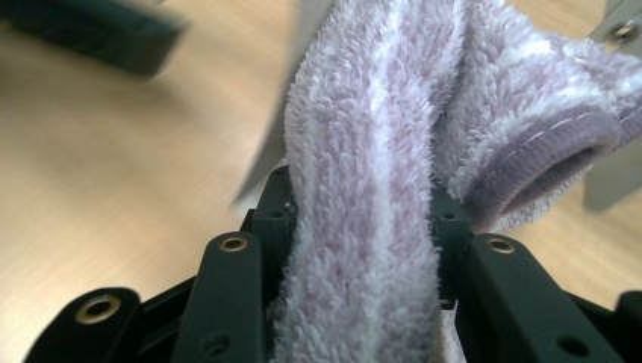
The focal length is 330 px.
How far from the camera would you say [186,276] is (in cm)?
10.7

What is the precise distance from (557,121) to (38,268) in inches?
5.94

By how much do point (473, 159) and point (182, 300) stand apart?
3.08 inches

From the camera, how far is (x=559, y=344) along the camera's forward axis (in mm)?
48

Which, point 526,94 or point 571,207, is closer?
point 526,94

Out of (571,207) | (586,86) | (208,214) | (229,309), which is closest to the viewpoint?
(229,309)

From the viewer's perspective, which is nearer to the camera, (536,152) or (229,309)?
(229,309)

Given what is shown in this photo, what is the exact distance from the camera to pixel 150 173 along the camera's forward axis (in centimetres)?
12.2

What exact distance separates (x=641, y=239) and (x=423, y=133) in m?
0.145

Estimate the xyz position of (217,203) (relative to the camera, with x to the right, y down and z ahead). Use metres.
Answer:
(-0.038, 0.008, 0.121)

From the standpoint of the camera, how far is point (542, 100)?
0.262ft

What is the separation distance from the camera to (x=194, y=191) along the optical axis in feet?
0.401

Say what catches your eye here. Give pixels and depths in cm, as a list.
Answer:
- lilac fluffy towel (364,197): 7.1 cm

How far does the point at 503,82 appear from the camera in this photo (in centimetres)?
8.5

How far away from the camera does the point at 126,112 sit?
0.133 meters

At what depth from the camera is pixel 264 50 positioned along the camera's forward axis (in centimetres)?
16.6

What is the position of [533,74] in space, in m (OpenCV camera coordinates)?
(0.054, -0.027, 0.082)

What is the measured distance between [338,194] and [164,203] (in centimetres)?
7.5
